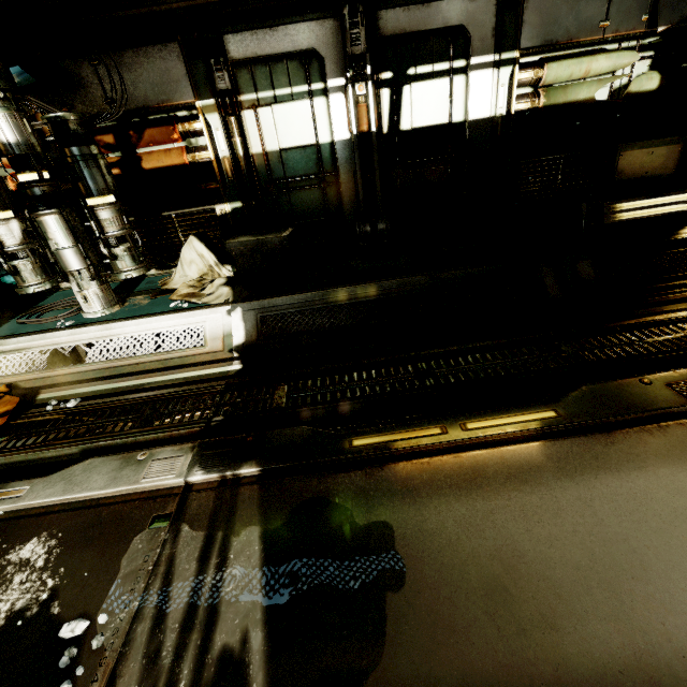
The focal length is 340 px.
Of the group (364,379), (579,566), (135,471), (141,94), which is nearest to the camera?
(579,566)

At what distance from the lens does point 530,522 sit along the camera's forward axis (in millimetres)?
1730

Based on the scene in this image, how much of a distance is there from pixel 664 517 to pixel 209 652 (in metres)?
2.18

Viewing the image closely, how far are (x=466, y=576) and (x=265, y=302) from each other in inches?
117

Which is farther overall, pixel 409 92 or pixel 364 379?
pixel 409 92

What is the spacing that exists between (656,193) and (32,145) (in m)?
6.71

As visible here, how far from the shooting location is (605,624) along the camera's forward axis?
1.35 m

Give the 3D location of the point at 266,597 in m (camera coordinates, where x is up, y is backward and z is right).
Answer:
(-1.18, -1.59, -0.36)

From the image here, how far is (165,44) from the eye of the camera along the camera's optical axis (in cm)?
402

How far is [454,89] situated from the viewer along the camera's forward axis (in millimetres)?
4438

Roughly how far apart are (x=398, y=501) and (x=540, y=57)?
562 centimetres

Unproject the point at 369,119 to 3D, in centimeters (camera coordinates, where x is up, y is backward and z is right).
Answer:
(289, -443, 34)

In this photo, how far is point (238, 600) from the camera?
1598mm

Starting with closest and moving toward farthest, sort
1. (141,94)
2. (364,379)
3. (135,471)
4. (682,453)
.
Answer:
(682,453) < (135,471) < (364,379) < (141,94)

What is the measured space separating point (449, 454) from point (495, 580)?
2.37 feet

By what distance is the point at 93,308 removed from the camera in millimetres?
3934

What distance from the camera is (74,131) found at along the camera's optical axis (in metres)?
3.16

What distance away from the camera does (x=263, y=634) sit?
1470 millimetres

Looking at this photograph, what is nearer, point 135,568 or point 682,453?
point 135,568

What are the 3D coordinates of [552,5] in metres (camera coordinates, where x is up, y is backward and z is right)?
(4.01, -4.08, 2.48)

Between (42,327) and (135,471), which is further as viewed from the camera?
(42,327)

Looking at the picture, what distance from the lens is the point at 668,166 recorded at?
4.11m

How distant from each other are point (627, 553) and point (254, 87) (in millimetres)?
5516
